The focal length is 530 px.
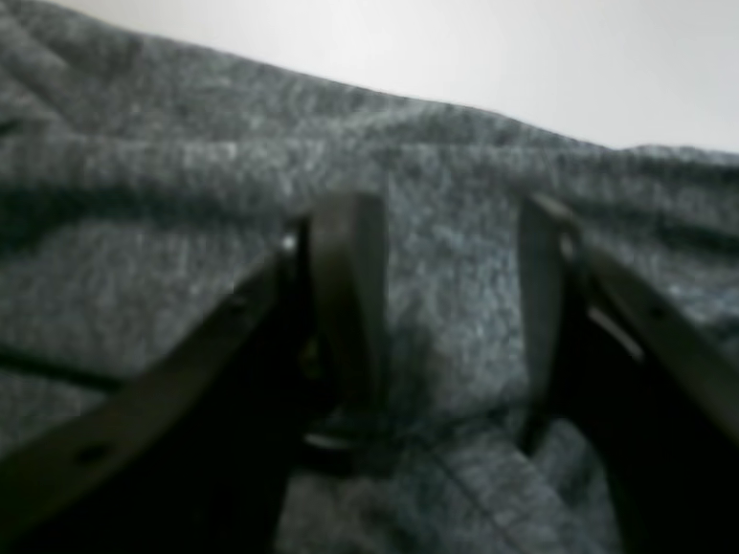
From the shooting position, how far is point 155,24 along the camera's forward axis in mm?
185

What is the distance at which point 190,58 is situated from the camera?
15.1 cm

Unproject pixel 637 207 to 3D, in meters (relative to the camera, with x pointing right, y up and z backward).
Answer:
(0.066, 0.017, -0.121)

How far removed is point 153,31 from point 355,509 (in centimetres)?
16.2

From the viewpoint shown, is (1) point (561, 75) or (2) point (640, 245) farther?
(1) point (561, 75)

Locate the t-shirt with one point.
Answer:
(123,166)

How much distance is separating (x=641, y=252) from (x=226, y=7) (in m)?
0.154

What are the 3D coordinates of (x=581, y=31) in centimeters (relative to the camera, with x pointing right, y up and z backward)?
(7.1, 8.2, -16.5)

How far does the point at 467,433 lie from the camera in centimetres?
11.8

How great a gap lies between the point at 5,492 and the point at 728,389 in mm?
76

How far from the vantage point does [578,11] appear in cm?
16.7

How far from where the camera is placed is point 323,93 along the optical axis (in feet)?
0.480

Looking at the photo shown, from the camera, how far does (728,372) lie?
0.194 ft

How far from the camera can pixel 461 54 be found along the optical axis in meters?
0.169

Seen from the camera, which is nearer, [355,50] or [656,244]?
[656,244]

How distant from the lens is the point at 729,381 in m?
0.058

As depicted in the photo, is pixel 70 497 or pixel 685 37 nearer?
pixel 70 497

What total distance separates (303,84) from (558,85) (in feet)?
0.264
